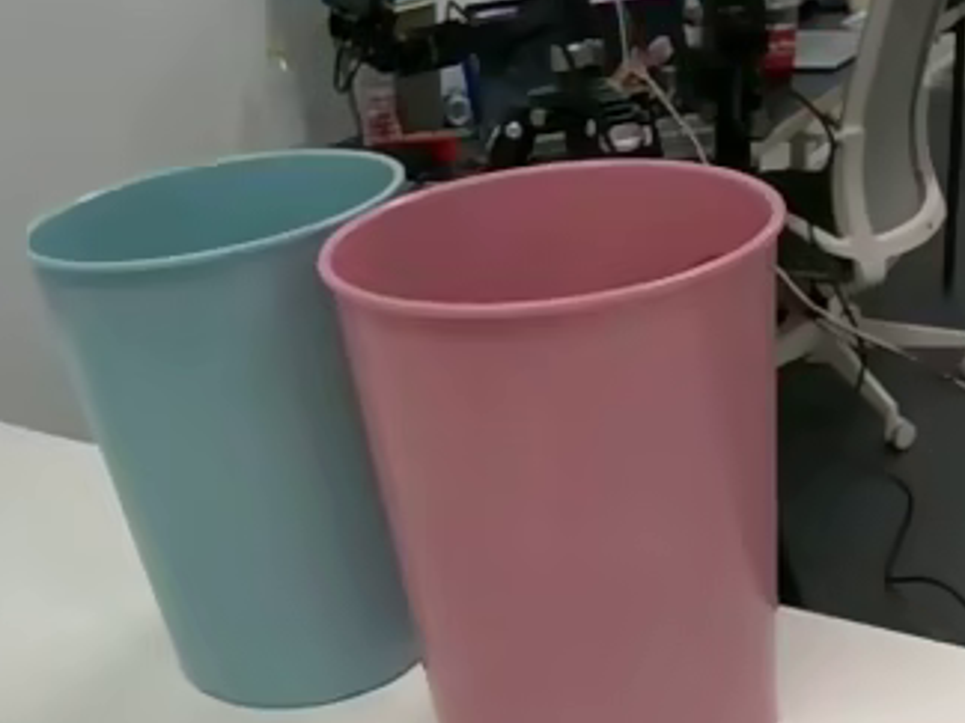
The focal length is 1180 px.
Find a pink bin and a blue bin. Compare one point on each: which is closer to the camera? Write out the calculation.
Pink bin: at (573, 429), depth ~ 37.0 cm
Blue bin: at (206, 343), depth ~ 45.3 cm
Depths: 37.0 < 45.3
Closer: pink bin
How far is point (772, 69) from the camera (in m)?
2.10
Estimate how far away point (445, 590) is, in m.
0.43
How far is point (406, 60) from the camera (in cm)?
119.4
